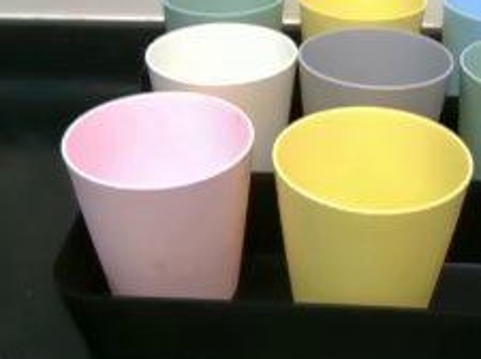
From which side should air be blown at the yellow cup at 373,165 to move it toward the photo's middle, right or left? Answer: Right.
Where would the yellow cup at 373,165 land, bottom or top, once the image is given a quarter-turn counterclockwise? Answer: Top.
